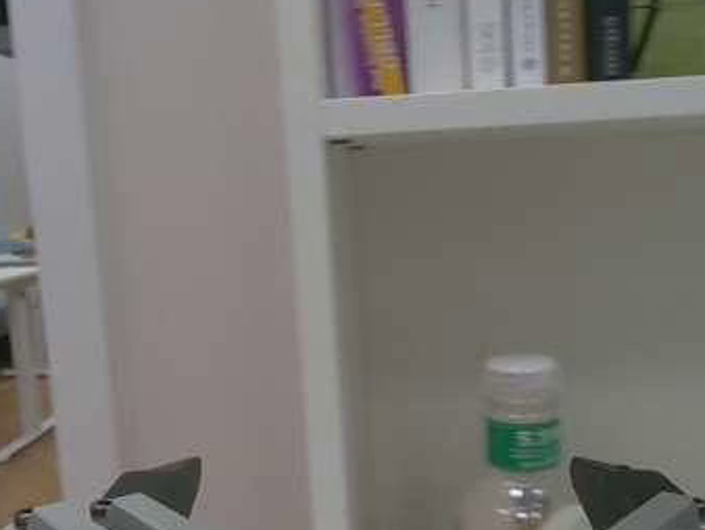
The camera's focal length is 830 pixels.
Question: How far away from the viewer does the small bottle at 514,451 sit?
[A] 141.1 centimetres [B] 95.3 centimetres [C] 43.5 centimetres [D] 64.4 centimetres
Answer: C

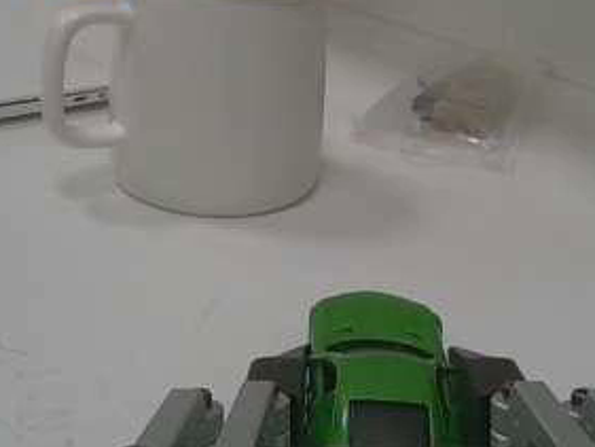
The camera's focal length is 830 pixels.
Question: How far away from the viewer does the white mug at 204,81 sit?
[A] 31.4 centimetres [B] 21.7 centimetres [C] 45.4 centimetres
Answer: A

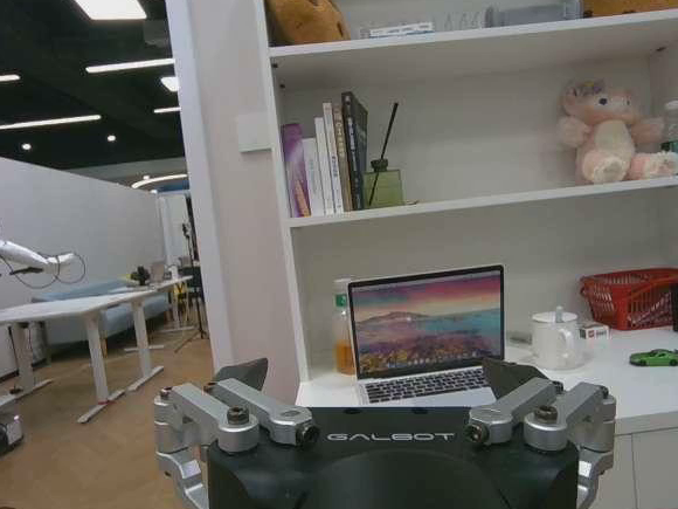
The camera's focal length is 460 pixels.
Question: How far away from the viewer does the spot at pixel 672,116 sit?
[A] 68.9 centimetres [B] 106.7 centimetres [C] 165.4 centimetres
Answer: B

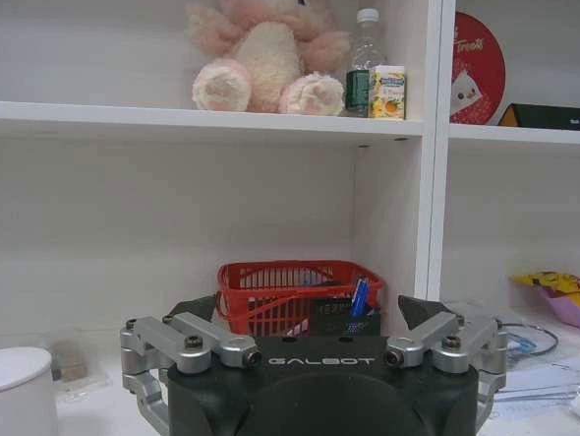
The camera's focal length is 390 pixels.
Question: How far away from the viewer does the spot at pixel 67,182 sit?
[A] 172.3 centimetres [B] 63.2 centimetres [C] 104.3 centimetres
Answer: B

